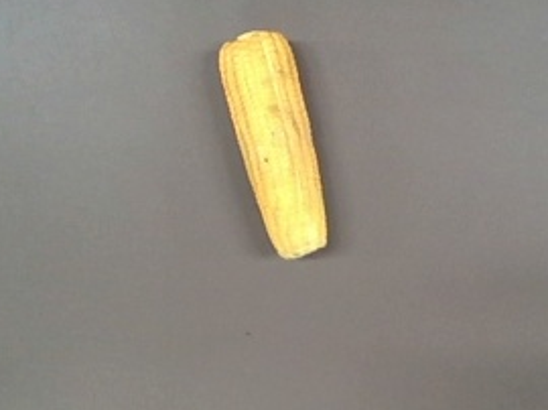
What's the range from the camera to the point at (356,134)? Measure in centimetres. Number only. 56.9
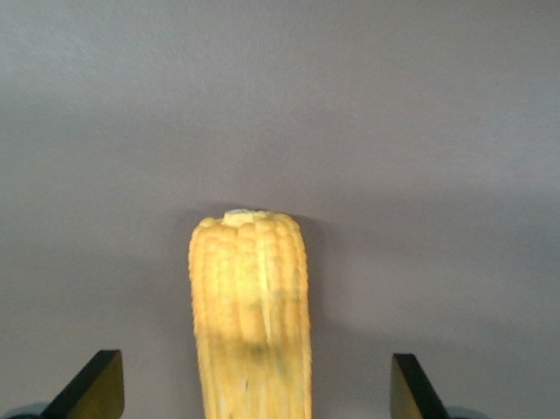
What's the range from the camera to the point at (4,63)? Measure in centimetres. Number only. 22.0
